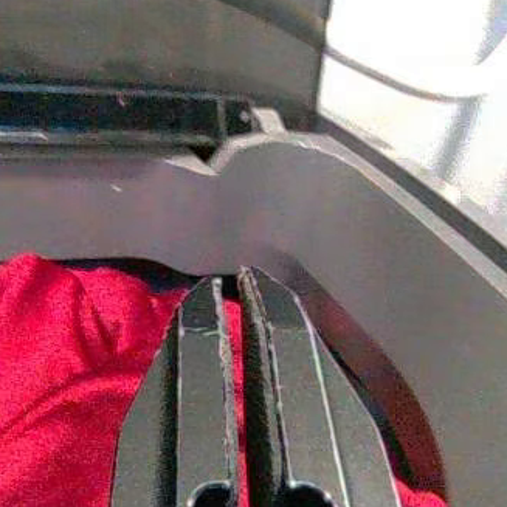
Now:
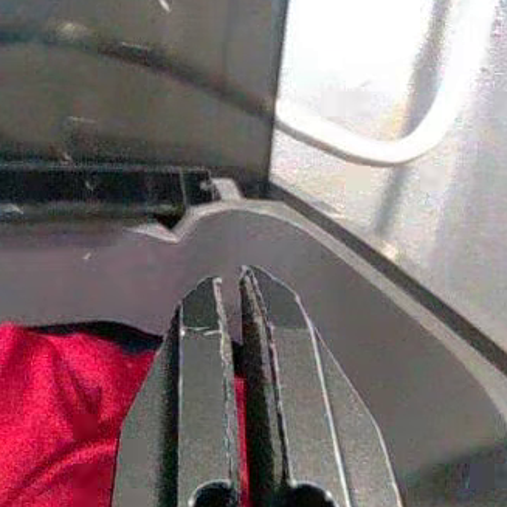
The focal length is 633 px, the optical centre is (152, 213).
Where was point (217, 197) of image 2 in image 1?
[258, 128]
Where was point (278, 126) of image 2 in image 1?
[328, 53]
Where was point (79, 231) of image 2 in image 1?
[108, 161]
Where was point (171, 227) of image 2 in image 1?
[206, 159]
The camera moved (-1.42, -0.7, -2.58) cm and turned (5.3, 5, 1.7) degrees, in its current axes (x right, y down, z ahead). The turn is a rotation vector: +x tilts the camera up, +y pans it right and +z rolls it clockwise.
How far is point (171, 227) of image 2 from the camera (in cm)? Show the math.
Match in image 1: (206, 159)
Lens distortion: small
With the camera's turn undone = (206, 159) rotated by (-5.3, -5, -1.7) degrees = (150, 217)
Disparity in x = 150 − 171 = -21 px
Pixels from centre = 150 − 152 = -2 px
Depth = (focal length × move right − pixels from centre × move ahead) ÷ disparity = (633 × (-1.42) − (-2) × (-2.58)) ÷ (-21) = (-898.86 − 5.16) ÷ (-21) = -904.02 ÷ (-21) = 43.0 cm
